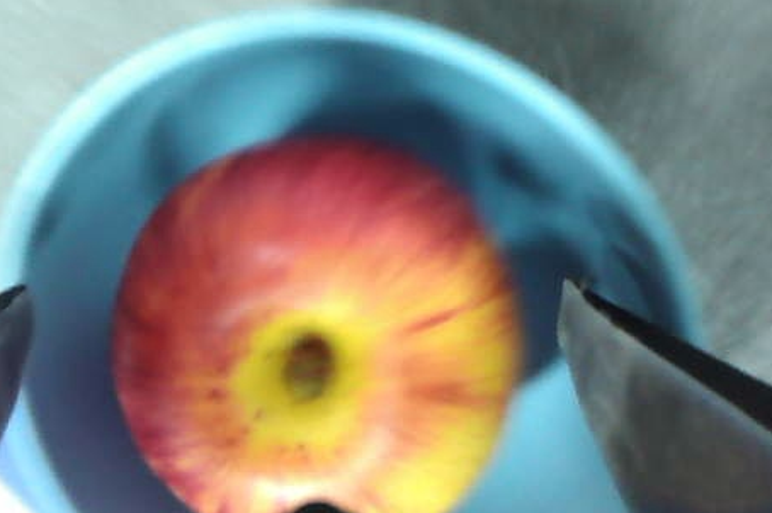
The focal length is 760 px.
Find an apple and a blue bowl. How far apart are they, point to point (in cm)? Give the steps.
Apple: pixel (318, 333), depth ~ 12.5 cm
Blue bowl: pixel (568, 209), depth ~ 14.2 cm
Difference in the image plane ~ 5.0 cm
Depth difference = 14.2 - 12.5 = 1.7 cm
Straight-line distance = sqrt(difference in the image plane**2 + depth difference**2) = sqrt(5.0**2 + 1.7**2) = 5.3 cm
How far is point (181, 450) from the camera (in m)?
0.129
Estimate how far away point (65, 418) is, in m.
0.151
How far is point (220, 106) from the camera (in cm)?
16.3
